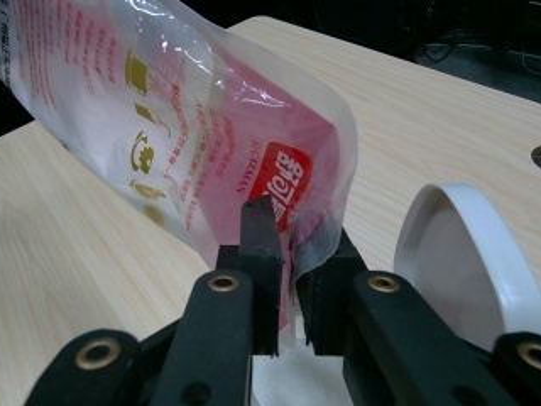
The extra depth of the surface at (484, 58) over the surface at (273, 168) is 154.7 cm.
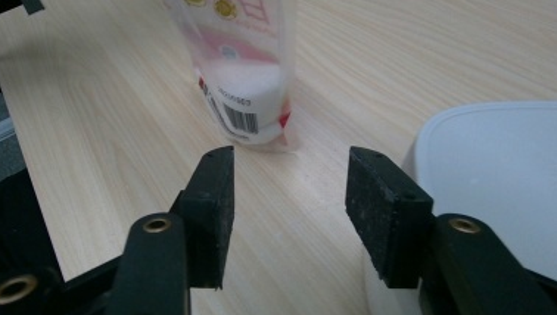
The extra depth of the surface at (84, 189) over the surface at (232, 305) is 5.0 cm.
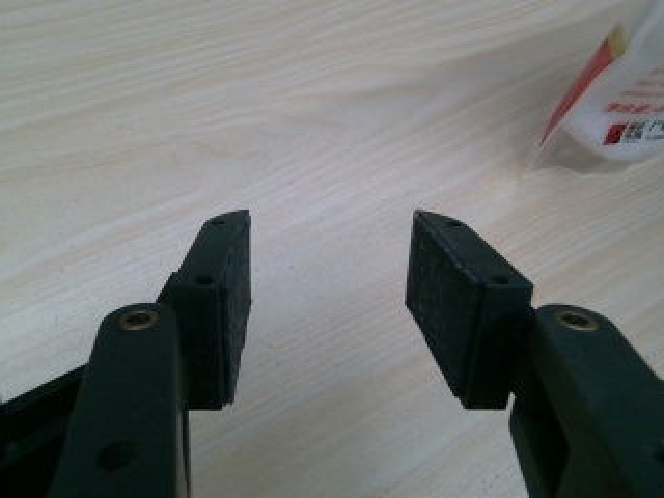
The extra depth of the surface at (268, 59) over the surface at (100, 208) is 5.1 cm.
